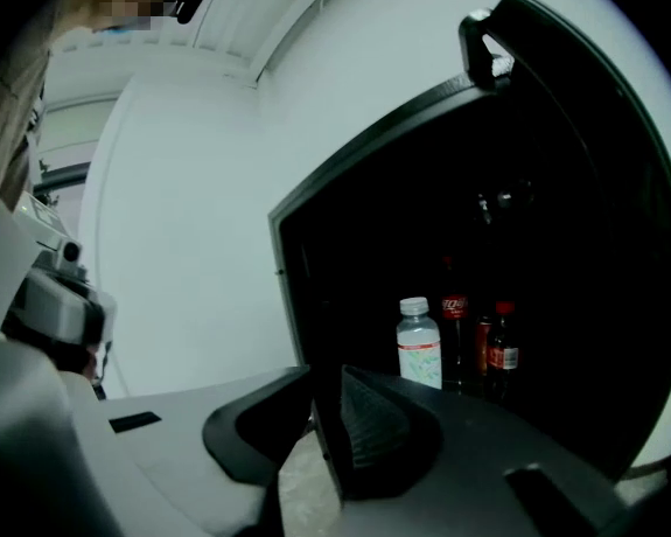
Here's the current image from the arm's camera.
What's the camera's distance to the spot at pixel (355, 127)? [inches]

22.4 in.

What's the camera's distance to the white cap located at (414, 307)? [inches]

9.2 in.

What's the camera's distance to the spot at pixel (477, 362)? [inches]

10.4 in.

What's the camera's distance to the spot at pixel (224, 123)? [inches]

32.7 in.

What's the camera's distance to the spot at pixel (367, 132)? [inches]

6.0 in.

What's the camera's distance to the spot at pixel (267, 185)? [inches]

38.2 in.

